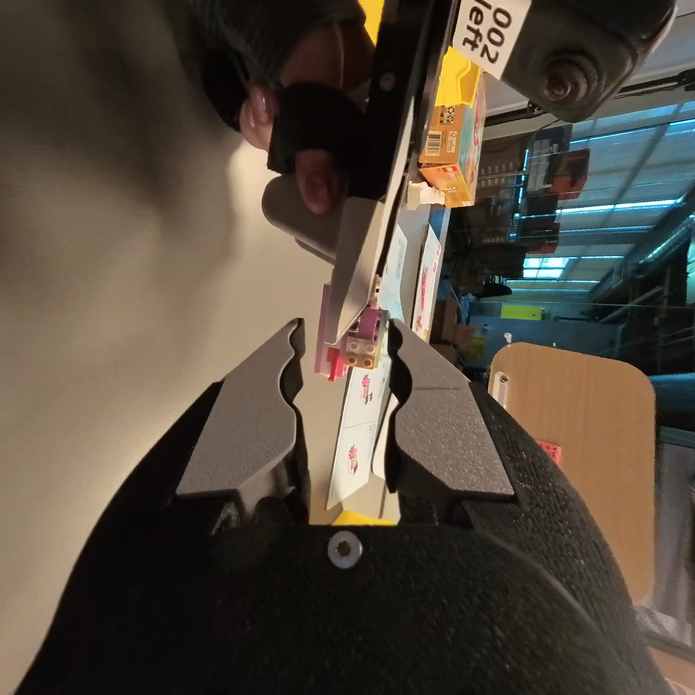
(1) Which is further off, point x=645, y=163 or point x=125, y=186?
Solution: Point x=645, y=163
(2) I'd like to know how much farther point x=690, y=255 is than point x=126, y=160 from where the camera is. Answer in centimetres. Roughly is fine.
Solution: Approximately 334cm
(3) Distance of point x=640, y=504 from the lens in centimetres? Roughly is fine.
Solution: Approximately 42cm
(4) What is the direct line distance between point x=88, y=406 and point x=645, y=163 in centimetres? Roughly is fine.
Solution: Approximately 566cm
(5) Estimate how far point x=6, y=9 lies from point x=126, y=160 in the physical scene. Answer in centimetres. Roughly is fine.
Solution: Approximately 5cm
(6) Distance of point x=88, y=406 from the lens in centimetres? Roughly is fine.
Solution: Approximately 13cm
